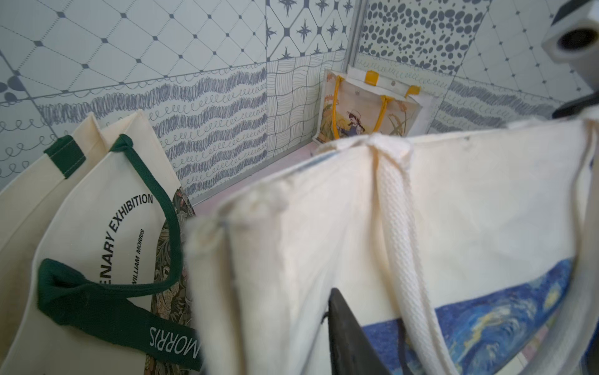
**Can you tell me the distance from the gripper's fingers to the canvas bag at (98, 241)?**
230 mm

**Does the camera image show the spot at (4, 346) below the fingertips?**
yes

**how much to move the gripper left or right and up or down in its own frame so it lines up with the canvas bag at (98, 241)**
left: 198 mm, down: 58 mm

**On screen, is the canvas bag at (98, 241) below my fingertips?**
no

